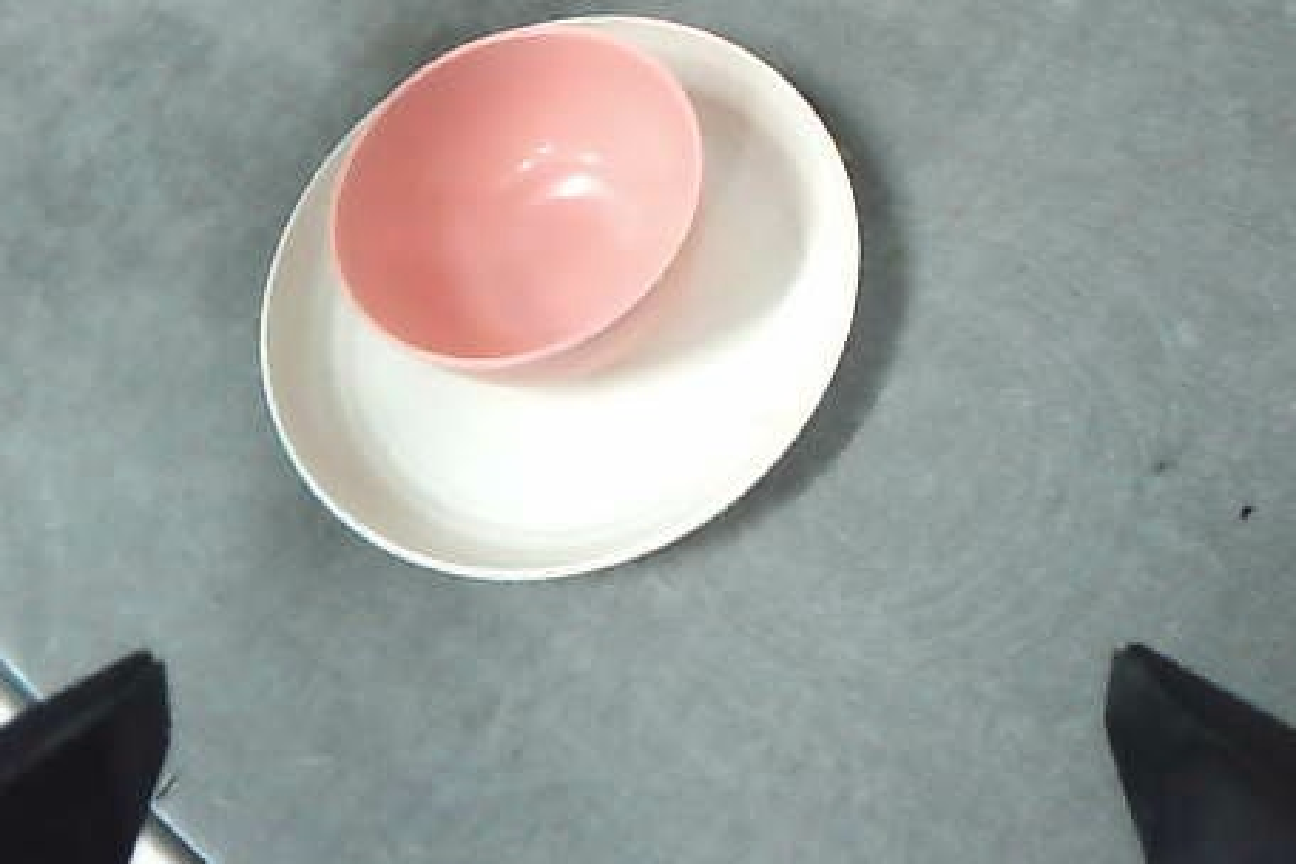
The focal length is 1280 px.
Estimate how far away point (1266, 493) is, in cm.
35.5
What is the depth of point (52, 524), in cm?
45.4
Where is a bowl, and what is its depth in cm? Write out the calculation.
Position in the image: (521, 186)
Opposite edges: (384, 329), (653, 59)
Span in the image = √((653 − 384)² + (329 − 59)²) = 381 px
Actual span ≈ 11.8 cm
Distance from the camera = focal length × actual span ÷ span in the image = 1280 × 11.8 ÷ 381 = 39.6 cm
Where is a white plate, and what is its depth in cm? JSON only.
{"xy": [561, 470], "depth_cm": 40.4}
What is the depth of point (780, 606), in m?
0.375
